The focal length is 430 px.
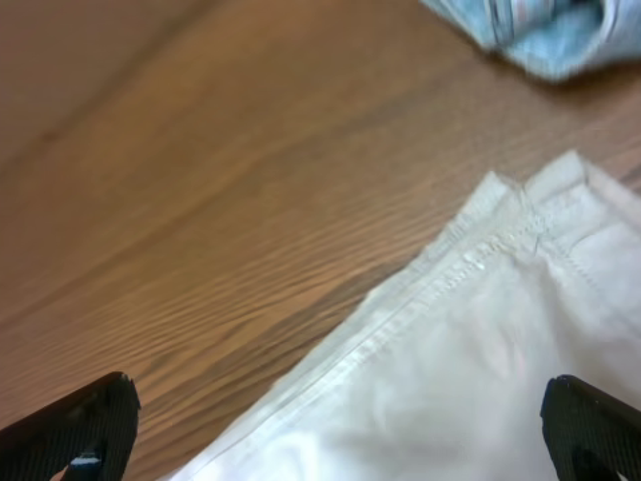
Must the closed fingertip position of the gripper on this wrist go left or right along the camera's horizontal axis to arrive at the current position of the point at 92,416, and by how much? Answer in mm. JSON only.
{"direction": "left", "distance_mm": 45}

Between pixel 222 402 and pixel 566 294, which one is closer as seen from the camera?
pixel 566 294

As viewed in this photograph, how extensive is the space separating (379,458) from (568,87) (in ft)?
0.690

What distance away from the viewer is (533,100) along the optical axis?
0.214 metres

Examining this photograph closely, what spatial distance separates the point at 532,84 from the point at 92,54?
341 millimetres

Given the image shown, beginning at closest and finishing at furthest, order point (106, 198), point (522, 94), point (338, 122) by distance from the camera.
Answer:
point (522, 94)
point (338, 122)
point (106, 198)

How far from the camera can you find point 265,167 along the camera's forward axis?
29.4 cm

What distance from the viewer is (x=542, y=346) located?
194 millimetres

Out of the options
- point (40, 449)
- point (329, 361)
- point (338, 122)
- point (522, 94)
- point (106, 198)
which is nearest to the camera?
point (40, 449)

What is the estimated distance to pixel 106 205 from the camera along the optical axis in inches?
14.76

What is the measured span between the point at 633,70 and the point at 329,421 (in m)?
0.233

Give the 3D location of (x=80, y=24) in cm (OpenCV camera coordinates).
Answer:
(-18.3, -16.5, 33.6)

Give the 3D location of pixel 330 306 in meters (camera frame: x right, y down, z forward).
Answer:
(0.006, 0.038, 0.252)

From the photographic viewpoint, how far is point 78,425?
0.250ft

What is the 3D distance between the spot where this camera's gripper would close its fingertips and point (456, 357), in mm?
136

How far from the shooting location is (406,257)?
23.4 cm

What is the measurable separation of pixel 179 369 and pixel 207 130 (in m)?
0.174

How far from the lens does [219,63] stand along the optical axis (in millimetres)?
335

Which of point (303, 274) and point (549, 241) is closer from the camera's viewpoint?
point (549, 241)

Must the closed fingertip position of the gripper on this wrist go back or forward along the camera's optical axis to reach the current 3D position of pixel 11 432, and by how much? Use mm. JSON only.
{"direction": "back", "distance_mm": 27}

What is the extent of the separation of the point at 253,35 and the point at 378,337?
9.32 inches

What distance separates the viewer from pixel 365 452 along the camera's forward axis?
0.227 m

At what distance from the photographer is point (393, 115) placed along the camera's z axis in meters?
0.253

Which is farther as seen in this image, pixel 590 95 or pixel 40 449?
pixel 590 95

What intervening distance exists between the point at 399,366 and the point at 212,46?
277mm

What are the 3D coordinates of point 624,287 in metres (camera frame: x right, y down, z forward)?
(0.133, 0.021, 0.182)

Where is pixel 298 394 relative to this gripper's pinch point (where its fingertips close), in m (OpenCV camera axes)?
(-0.017, 0.055, 0.158)
